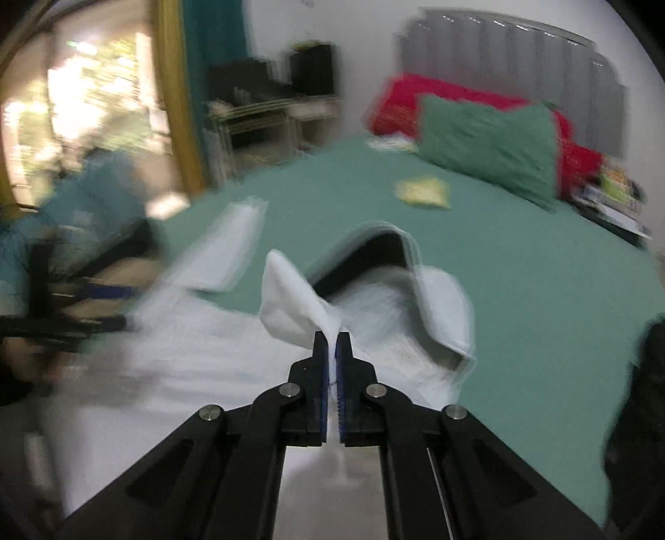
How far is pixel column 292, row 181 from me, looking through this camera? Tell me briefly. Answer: Estimated at 77.2 cm.
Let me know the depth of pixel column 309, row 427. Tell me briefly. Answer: 6.8 cm.
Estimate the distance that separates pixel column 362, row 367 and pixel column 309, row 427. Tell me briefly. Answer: Somewhere around 3.7 cm.
